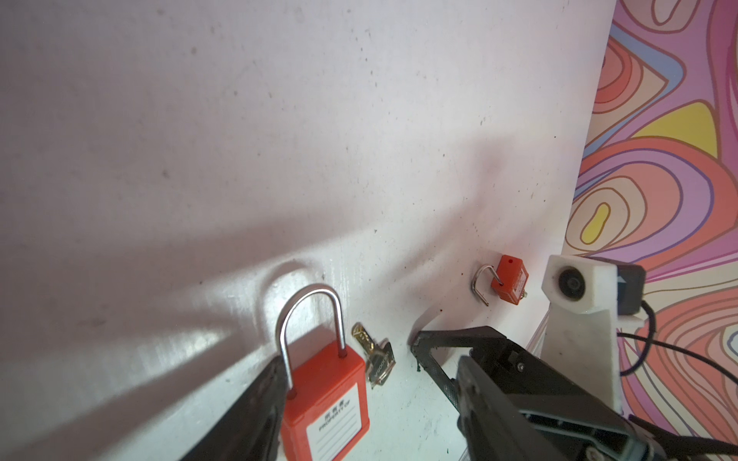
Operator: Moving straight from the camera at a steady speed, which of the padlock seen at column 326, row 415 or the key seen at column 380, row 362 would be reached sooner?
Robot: the padlock
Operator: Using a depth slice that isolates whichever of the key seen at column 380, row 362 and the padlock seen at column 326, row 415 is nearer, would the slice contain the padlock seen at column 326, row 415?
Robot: yes
